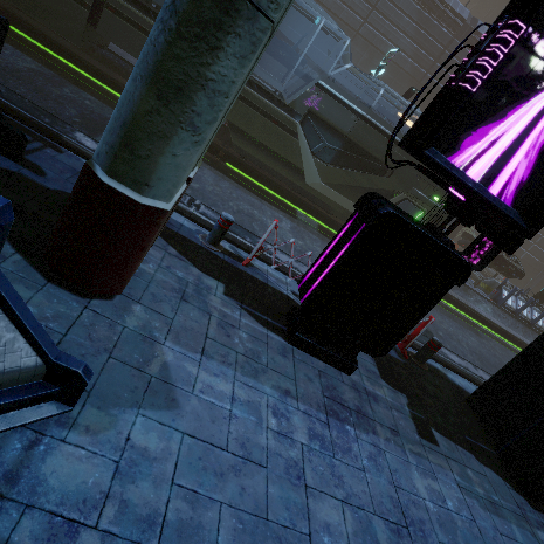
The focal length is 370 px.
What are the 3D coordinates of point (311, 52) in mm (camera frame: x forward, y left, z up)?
(26032, -2907, 16140)

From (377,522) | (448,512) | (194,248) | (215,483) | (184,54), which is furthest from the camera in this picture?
(194,248)

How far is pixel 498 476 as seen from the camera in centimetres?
584

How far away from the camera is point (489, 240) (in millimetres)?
4818

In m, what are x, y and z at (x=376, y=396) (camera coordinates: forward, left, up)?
(5.55, -1.49, -1.75)

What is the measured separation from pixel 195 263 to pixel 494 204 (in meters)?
3.92

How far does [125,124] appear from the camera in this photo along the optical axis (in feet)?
9.68

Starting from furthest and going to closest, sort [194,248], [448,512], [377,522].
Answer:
[194,248]
[448,512]
[377,522]

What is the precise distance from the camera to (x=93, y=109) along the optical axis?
1083cm

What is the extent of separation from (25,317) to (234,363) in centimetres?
229

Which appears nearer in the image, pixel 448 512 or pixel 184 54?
pixel 184 54

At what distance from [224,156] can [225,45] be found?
1158cm

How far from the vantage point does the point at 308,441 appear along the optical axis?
4.05 metres

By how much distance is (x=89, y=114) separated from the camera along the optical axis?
10.4m

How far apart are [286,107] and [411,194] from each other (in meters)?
5.57

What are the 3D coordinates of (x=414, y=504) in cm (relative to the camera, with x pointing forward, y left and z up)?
(429, -154, -249)

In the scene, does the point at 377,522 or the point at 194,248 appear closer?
the point at 377,522

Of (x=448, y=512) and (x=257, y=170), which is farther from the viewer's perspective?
(x=257, y=170)

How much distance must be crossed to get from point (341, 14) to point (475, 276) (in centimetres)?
2006

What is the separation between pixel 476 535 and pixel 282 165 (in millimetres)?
11312

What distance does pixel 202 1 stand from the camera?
98.6 inches

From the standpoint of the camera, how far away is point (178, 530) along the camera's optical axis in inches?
106

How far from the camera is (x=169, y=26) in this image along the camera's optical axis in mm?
2630
